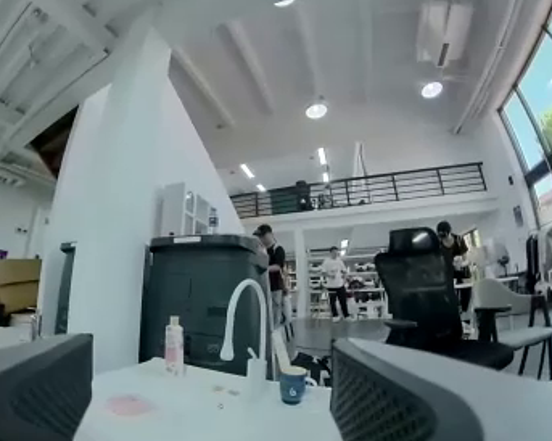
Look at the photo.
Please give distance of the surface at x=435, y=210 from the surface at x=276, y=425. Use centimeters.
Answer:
Looks like 608.6 cm.
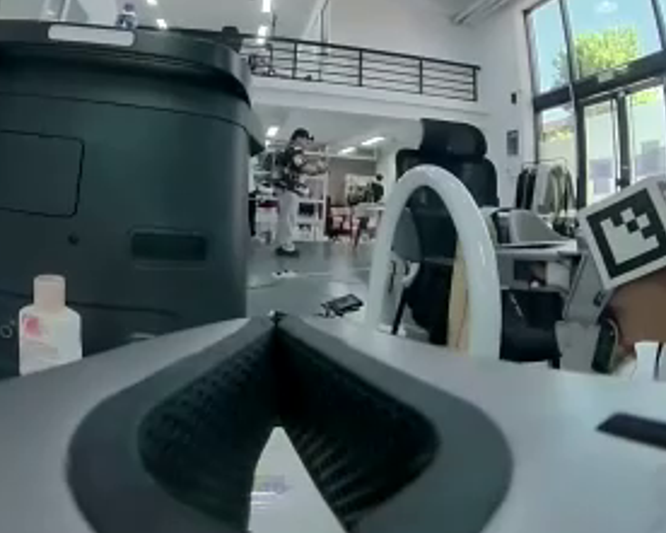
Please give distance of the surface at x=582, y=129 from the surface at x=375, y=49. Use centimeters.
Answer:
Looks like 345.1 cm.
